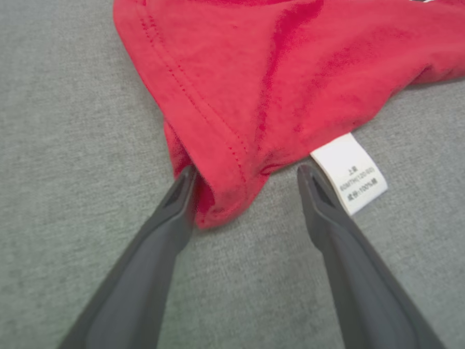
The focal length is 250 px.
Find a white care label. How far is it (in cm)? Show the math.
Position in the image: (350, 173)
Opposite edges: (330, 142), (370, 202)
Span in pixels = √((370 − 330)² + (202 − 142)²) = 72 px
Actual span ≈ 3.2 cm
Distance from the camera = focal length × actual span ÷ span in pixels = 250 × 3.2 ÷ 72 = 11.1 cm
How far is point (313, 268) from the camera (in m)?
0.10
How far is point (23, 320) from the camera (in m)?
0.08
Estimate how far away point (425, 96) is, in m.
0.14
